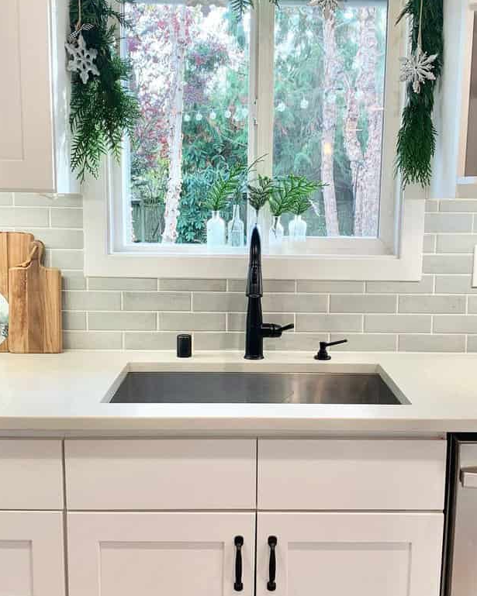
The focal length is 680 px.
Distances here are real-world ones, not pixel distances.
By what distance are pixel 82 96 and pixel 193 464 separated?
3.51ft

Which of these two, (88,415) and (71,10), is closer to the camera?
(88,415)

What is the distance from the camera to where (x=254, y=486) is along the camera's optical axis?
1.54m

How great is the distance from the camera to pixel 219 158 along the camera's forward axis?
2.17m

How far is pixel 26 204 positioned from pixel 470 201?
1345 millimetres

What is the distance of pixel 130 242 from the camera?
2.19 m

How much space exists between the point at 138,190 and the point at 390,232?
0.81 metres

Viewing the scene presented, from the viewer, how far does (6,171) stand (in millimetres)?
1748

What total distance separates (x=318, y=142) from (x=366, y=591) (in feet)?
4.32

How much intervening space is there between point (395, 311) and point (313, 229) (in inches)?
14.6

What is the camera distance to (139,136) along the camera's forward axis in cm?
217

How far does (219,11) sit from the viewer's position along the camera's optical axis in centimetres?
212

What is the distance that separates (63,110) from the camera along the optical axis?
1.84m

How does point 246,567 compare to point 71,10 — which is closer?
point 246,567

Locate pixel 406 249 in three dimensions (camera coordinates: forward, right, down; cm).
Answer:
(209, 52, -15)

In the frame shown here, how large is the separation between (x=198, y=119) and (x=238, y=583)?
4.48 feet

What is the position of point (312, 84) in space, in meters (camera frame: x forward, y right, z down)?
(2.14, 0.23, -0.66)

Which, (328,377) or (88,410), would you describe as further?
(328,377)

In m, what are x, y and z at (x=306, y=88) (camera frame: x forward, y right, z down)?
(2.14, 0.21, -0.64)

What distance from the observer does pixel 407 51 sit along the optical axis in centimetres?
200

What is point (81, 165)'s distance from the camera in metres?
1.95
